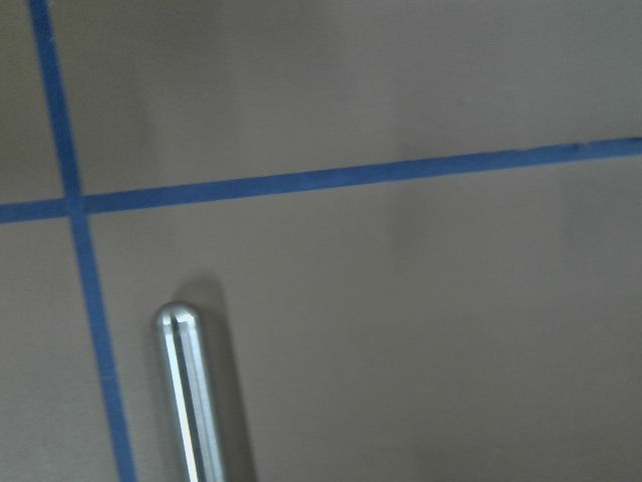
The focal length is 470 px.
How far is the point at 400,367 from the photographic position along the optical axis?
0.840 ft

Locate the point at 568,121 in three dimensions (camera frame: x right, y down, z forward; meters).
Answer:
(0.130, -0.064, 0.244)

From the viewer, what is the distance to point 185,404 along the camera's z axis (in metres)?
0.24

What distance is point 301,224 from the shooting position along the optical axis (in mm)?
246

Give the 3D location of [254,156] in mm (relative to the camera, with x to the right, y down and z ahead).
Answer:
(-35, -45, 242)

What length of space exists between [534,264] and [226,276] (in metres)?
0.17

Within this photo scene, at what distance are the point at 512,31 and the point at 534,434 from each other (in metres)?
0.22

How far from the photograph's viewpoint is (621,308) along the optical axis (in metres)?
0.26

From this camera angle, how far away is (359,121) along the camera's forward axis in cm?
24.2

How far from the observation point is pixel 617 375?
0.852 feet

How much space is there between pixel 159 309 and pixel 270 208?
0.252 feet

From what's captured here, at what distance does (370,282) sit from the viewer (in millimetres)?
251

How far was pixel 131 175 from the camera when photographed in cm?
24.1

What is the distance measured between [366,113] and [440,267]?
0.296 ft

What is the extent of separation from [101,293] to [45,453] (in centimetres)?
9.6

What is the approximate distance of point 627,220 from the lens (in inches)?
9.88

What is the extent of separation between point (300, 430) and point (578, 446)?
0.16 m

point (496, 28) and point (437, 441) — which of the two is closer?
point (496, 28)

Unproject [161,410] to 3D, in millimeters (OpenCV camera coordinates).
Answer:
(-88, 91, 255)

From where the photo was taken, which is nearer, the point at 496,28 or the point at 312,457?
the point at 496,28
